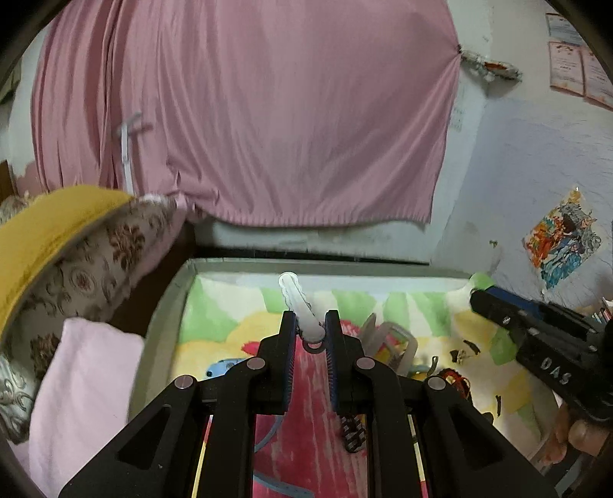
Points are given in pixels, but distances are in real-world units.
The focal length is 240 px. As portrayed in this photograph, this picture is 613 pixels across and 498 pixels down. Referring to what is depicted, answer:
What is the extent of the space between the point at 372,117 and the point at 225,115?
24.43 inches

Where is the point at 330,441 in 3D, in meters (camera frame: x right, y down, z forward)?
(0.015, 0.123, 0.123)

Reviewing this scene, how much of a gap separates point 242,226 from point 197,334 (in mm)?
1032

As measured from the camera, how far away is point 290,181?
3.362 feet

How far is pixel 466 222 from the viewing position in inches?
41.95

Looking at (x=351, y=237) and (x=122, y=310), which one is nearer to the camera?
(x=122, y=310)

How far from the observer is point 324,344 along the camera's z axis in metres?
0.122

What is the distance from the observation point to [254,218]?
1099mm

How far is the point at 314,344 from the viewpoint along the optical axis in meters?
0.122

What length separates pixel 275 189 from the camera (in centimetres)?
104.3

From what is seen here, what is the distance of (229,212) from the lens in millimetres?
1062

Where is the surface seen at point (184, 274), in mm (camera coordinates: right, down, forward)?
(-112, 14, 192)

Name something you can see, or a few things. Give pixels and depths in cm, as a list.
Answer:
- colourful cloth (215,322): 18.9 cm
- translucent white wavy hair clip (297,303): 13.3 cm
- striped clip (353,433): 12.7 cm
- pink curtain (249,115): 82.5 cm

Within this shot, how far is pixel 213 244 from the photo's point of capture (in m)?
1.208

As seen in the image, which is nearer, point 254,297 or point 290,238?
point 254,297

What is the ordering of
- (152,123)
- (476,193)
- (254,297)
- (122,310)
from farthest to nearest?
(476,193), (152,123), (122,310), (254,297)

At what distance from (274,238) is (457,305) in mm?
1052

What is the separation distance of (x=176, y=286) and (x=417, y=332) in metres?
0.231
